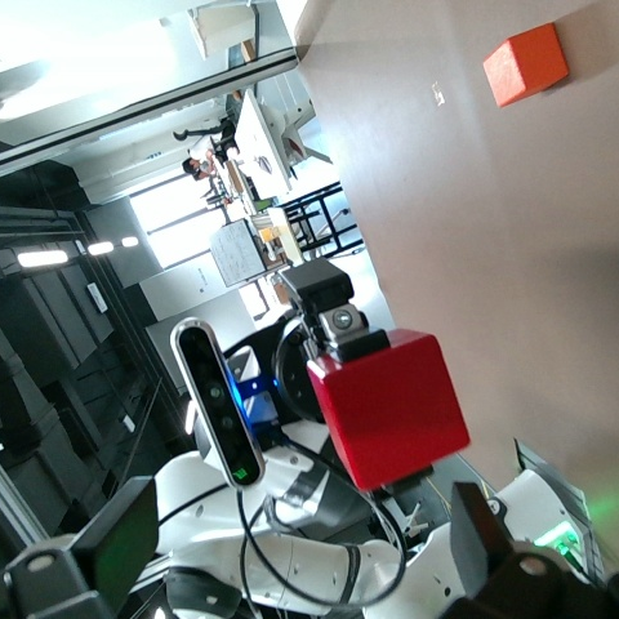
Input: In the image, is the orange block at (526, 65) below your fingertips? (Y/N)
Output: N
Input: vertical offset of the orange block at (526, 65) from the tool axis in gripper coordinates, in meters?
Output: up: 0.248 meters
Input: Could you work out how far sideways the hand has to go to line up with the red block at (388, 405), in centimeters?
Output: right: 3.4 centimeters
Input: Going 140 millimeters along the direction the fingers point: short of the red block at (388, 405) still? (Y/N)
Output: N
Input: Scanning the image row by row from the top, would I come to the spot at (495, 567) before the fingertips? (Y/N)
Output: N
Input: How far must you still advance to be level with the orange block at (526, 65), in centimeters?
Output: 31.2 centimeters
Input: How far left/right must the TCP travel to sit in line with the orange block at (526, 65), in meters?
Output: right: 0.180 meters
